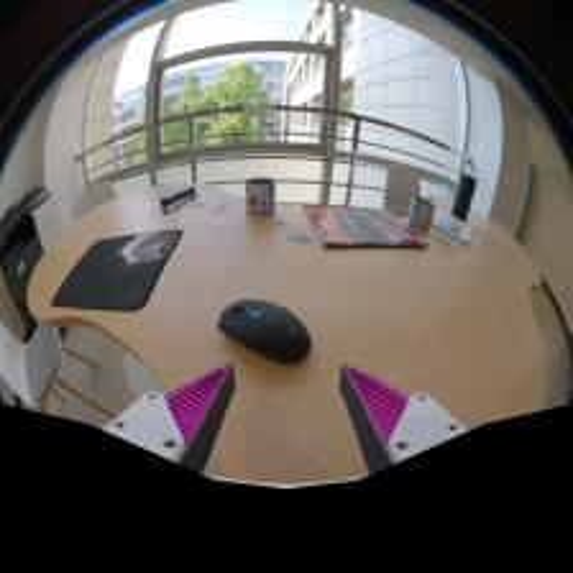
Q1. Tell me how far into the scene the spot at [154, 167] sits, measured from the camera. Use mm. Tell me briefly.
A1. In camera coordinates, the spot at [154, 167] has a depth of 1492 millimetres.

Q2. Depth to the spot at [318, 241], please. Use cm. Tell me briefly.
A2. In this image, the depth of the spot at [318, 241] is roughly 44.0 centimetres.

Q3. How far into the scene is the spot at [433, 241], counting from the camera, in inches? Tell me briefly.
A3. The distance from the camera to the spot at [433, 241] is 19.6 inches.

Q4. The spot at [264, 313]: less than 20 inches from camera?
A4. yes

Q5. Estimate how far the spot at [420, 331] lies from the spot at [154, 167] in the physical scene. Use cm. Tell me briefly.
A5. Going straight from the spot at [154, 167] to the spot at [420, 331] covers 212.1 centimetres.

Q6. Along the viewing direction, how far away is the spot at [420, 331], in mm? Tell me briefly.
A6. The distance from the camera to the spot at [420, 331] is 274 millimetres.

